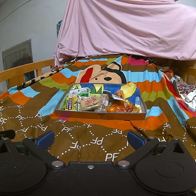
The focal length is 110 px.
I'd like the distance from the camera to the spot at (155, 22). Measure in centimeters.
Looks like 59.5 centimeters.

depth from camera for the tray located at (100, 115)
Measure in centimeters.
The depth is 39.2 centimeters.

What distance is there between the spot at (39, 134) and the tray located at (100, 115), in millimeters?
roughly 212 millimeters

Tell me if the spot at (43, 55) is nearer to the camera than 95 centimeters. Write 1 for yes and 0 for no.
0

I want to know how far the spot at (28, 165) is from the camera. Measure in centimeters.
It's roughly 4.4 centimeters from the lens.

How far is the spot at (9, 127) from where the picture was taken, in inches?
Looks like 10.2 inches.

